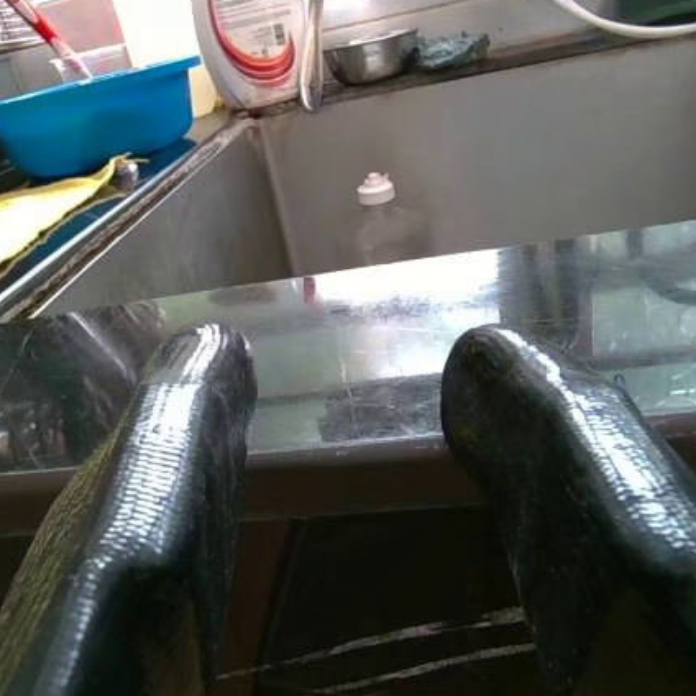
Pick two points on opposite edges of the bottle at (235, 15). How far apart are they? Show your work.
Actual span ≈ 9.1 cm
Endpoints: (194, 15), (304, 15)
Span in the image = 304 − 194 = 110 px
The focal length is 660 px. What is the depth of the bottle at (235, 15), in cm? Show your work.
Distance = focal length × actual span ÷ span in the image = 660 × 9.1 ÷ 110 = 54.6 cm
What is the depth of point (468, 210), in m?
0.587
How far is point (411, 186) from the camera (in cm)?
58.4
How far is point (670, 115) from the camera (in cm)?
53.5
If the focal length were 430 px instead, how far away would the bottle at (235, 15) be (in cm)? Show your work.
Distance = focal length × actual span ÷ span in the image = 430 × 9.1 ÷ 110 = 35.6 cm
